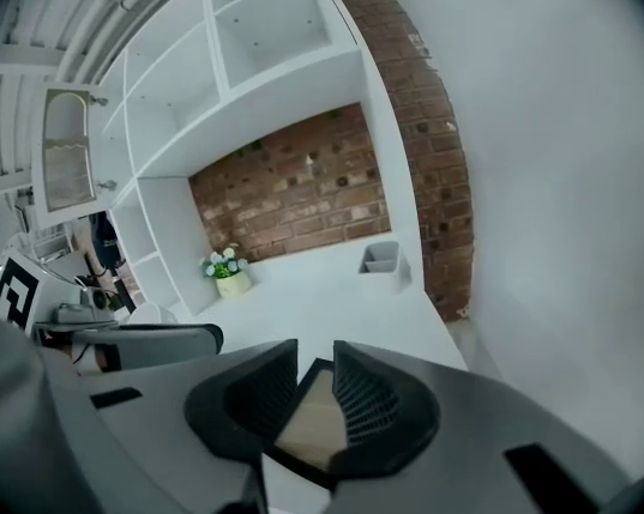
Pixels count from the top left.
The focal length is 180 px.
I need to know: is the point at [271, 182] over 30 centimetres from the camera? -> yes
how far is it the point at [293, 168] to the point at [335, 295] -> Looks like 45.6 centimetres.
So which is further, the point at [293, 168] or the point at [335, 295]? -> That would be the point at [293, 168].
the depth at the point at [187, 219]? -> That's 58.2 centimetres.
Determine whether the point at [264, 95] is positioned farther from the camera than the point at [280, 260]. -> no
